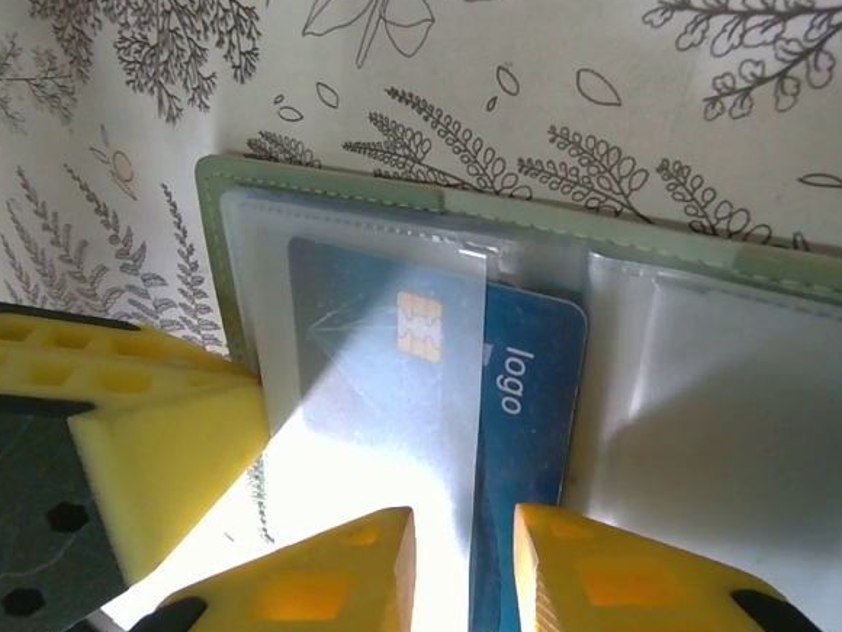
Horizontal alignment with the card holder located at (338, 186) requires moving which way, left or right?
left
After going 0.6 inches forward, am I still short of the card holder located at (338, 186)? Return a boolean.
true
